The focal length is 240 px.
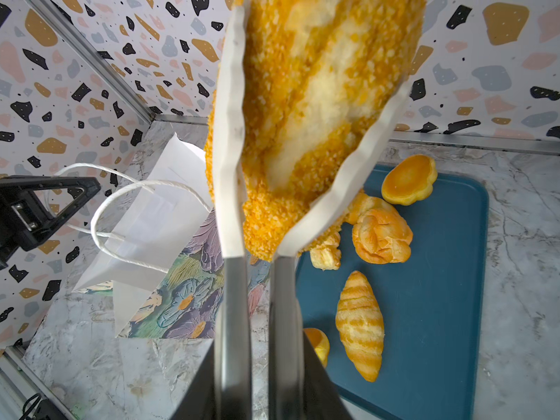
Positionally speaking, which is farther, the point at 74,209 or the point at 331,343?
the point at 331,343

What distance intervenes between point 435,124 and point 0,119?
950mm

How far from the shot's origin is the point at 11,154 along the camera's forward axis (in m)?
0.508

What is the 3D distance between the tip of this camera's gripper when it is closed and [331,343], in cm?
35.3

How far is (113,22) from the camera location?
1.649 feet

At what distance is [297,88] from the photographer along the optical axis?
9.0cm

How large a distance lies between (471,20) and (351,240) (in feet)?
1.115

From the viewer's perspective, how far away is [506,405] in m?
0.331

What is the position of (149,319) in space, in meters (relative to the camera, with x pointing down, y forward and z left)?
(0.096, 0.213, 0.124)

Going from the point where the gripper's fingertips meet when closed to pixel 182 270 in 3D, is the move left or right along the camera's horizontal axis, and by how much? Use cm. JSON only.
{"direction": "left", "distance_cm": 8.7}

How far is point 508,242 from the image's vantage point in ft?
1.314

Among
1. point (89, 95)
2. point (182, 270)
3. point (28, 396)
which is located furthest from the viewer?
point (89, 95)

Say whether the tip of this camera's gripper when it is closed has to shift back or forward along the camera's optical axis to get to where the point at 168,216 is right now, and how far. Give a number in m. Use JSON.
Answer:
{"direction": "forward", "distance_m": 0.219}

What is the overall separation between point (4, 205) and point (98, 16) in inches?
20.84

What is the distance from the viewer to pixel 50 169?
58.1cm

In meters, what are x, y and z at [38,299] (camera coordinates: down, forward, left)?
(0.234, 0.603, 0.677)

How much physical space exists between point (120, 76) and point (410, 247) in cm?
85.6

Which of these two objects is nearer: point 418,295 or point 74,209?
point 74,209

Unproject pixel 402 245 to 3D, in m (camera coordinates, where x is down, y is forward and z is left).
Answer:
(0.051, 0.383, -0.187)

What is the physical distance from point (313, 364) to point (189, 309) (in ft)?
0.704

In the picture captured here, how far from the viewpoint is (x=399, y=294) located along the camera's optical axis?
1.313 feet

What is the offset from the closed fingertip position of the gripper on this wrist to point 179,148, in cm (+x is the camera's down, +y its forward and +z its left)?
(-12.3, 19.8, 12.2)

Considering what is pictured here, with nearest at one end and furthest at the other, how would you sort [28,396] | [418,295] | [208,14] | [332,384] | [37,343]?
[332,384], [418,295], [208,14], [28,396], [37,343]

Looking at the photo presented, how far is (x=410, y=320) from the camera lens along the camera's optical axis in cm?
38.4

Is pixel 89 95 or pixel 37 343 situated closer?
pixel 37 343

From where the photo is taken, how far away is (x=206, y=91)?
617 millimetres

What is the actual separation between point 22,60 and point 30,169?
237 mm
